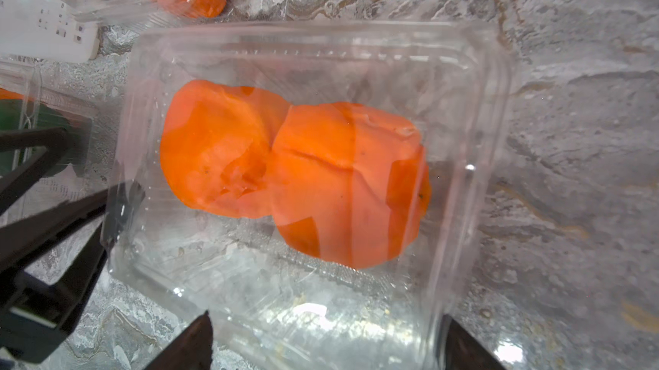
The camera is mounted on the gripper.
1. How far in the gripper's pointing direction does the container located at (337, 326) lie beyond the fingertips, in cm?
Roughly 4.2 cm.
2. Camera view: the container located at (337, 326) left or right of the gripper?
Should be right.
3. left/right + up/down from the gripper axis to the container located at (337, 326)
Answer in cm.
Shift 1.1 cm right and 5.6 cm down.
